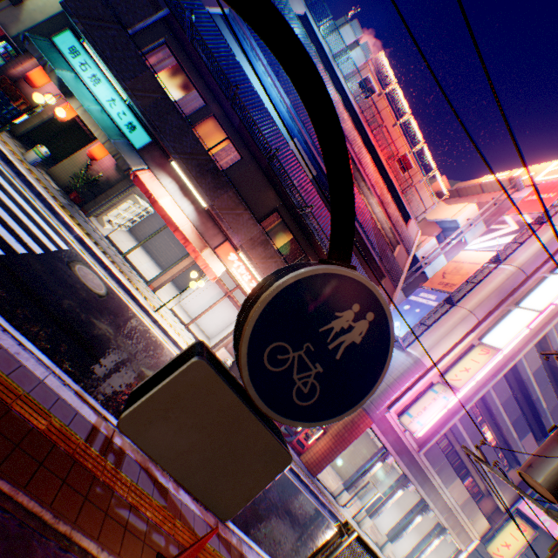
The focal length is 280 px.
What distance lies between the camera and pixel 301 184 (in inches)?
504

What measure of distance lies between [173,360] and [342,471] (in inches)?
1202

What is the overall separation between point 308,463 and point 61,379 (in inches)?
580

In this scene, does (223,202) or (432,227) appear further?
(432,227)

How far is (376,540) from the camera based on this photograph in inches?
756

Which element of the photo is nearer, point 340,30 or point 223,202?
point 223,202

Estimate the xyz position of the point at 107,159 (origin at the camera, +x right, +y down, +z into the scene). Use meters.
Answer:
(-7.10, -4.97, 11.57)

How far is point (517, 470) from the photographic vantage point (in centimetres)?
661

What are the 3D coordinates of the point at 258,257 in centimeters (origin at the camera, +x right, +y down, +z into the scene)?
(-89, -92, 1206)

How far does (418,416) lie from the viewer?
1547 centimetres

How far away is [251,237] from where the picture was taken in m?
11.9

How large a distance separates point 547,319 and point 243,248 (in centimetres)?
2150

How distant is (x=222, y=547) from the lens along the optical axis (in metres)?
4.99

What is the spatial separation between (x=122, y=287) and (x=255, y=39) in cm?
1255

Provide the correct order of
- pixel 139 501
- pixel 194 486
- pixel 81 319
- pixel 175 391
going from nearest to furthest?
pixel 175 391
pixel 194 486
pixel 139 501
pixel 81 319

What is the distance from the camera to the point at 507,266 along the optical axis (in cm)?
1838

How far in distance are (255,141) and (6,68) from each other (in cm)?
899

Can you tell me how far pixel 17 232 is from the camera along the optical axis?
21.7 feet

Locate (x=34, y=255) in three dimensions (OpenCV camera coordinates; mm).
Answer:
(-5752, -564, 6562)

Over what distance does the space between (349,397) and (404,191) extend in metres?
24.0

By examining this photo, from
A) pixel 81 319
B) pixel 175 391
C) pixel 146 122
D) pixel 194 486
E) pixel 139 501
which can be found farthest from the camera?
pixel 146 122

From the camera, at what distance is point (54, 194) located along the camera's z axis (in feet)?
32.5

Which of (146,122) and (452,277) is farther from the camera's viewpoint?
(452,277)
